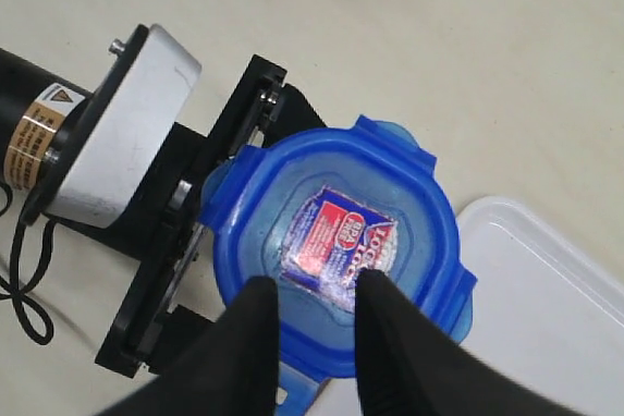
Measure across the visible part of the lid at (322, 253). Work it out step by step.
True span ≈ 8.6 cm
Opposite edges: (219, 288), (452, 211)
Apparent span = √((452 − 219)² + (288 − 211)²) = 245 px
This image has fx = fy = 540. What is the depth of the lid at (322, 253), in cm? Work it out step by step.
Depth = focal length × true span / apparent span = 540 × 8.6 / 245 = 19.0 cm
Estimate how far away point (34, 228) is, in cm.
35.0
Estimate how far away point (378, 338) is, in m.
0.091
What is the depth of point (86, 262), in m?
0.349
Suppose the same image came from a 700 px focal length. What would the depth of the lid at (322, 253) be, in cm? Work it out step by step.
Depth = focal length × true span / apparent span = 700 × 8.6 / 245 = 24.6 cm
